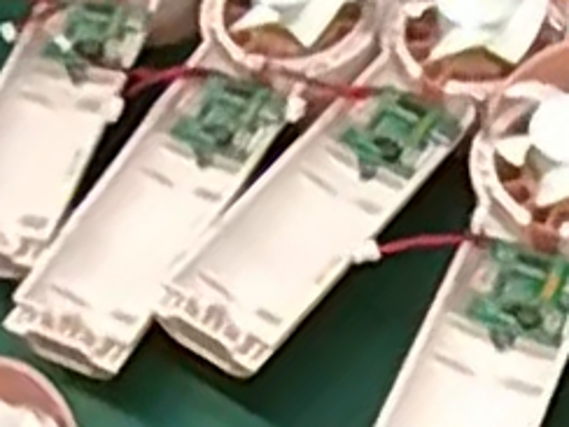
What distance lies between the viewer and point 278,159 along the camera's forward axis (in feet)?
1.480

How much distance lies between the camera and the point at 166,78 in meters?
0.479

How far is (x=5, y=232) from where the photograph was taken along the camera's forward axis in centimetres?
46.0

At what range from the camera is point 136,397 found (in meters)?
0.430

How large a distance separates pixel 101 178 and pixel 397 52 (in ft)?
0.345

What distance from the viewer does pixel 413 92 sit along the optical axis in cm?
46.5

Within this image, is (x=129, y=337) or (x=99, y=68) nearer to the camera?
(x=129, y=337)

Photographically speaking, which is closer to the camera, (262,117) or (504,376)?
(504,376)

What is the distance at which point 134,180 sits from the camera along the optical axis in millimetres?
464

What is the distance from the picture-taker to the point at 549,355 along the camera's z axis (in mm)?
405

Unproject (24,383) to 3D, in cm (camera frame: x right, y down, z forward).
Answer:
(-7.1, 4.7, 40.5)

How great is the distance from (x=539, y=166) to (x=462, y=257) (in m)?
0.037

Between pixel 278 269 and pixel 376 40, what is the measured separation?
0.297 feet

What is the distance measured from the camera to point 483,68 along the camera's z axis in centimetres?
46.2

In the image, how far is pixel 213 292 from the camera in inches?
16.74

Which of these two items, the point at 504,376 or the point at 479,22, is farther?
the point at 479,22

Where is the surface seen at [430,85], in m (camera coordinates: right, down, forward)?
(0.048, -0.043, 0.466)

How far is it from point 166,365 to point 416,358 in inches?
3.01

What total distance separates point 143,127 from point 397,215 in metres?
0.091

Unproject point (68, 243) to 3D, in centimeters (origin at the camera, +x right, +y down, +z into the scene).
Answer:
(-6.6, 0.9, 45.2)
